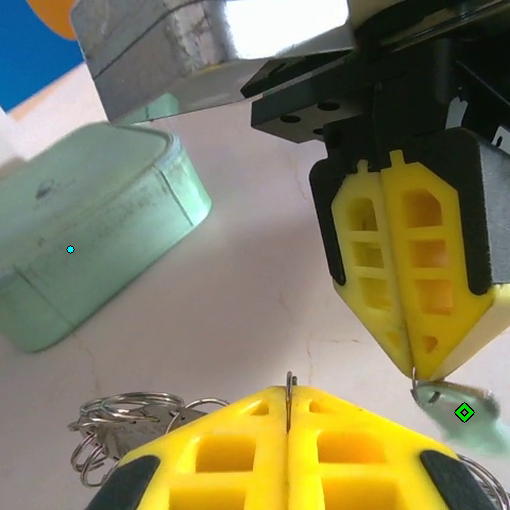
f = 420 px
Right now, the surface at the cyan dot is 340 millimetres from the gripper tips.
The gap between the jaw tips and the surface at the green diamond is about 59 millimetres.
